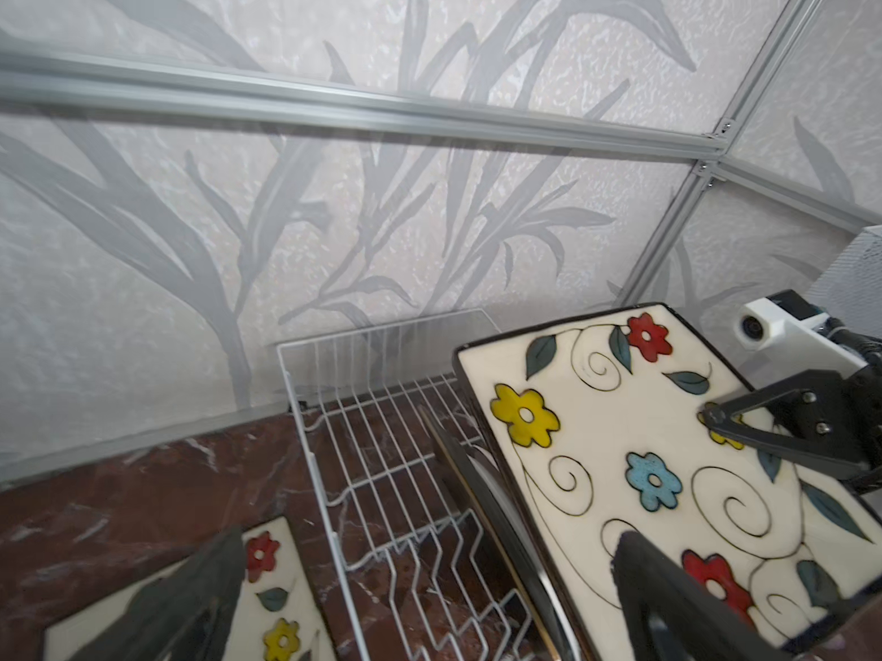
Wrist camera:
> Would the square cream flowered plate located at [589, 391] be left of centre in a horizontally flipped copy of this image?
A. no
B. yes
B
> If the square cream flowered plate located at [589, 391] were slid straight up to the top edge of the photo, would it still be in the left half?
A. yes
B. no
B
